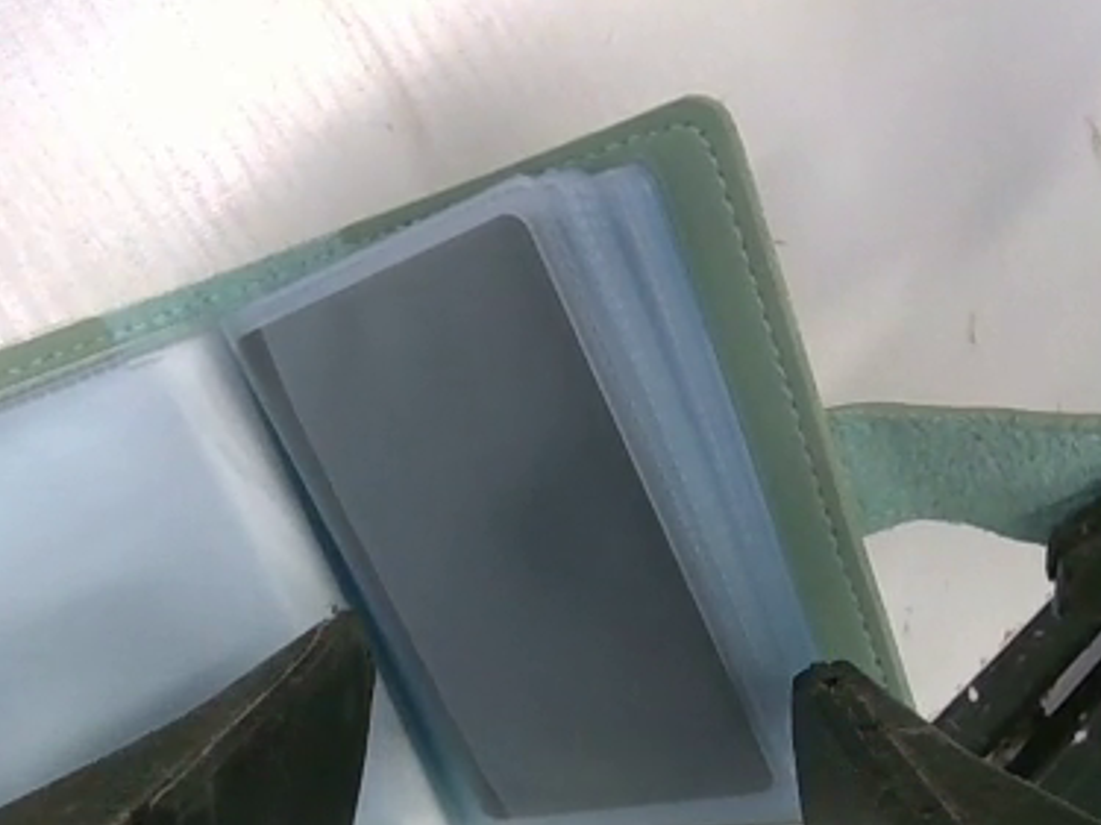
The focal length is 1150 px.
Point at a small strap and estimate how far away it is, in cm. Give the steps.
Position in the image: (996, 471)
Edges: (1027, 541), (1029, 412)
Apparent span = sqrt((1029 - 1027)**2 + (541 - 412)**2) = 129 px
Real span ~ 1.6 cm
Depth = focal length * real span / apparent span = 1150 * 1.6 / 129 = 14.3 cm
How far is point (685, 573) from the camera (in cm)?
14.7
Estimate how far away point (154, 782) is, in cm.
9.9
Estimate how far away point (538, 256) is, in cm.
13.8
